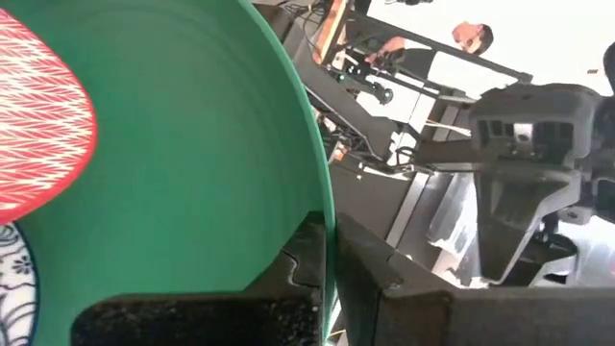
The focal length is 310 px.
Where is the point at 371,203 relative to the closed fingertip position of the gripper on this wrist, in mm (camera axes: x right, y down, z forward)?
(772, 373, 3651)

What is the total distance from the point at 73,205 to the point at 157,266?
51mm

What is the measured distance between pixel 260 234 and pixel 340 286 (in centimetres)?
5.7

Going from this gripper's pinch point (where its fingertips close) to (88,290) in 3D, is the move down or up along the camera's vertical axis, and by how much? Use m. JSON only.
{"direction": "down", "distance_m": 0.039}

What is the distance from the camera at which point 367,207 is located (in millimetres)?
3772

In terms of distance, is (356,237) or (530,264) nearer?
(356,237)

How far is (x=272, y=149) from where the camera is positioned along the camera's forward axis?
12.5 cm

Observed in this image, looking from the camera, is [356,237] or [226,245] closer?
[356,237]

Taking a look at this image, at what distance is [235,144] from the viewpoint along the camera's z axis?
131 mm

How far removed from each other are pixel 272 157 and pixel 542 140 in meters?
0.18

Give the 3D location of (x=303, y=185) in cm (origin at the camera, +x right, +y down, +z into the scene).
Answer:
(-0.1, 0.6, 12.0)

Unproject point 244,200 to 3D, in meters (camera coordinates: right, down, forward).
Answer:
(-0.026, 0.013, 0.135)

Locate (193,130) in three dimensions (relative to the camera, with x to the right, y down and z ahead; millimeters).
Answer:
(-48, -17, 135)

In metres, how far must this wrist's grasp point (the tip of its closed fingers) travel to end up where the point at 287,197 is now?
0.03

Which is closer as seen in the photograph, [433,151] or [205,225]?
[205,225]

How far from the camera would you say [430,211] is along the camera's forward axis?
370.7 cm

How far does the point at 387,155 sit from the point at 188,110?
1.405 ft

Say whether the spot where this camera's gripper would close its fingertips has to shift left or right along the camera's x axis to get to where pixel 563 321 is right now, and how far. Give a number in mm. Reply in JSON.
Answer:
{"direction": "right", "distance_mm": 20}

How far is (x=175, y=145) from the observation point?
0.452ft

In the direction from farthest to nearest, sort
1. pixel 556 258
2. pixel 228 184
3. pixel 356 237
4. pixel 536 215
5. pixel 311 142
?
pixel 556 258 > pixel 536 215 > pixel 228 184 > pixel 311 142 > pixel 356 237

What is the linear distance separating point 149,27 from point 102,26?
0.02 meters

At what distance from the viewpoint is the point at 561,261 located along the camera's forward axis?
23.3 cm

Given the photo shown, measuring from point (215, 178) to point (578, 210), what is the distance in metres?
0.26

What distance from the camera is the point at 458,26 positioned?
2.02 m

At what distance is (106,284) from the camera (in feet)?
0.49

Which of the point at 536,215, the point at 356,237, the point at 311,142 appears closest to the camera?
the point at 356,237

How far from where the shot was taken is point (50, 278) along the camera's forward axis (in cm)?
14.9
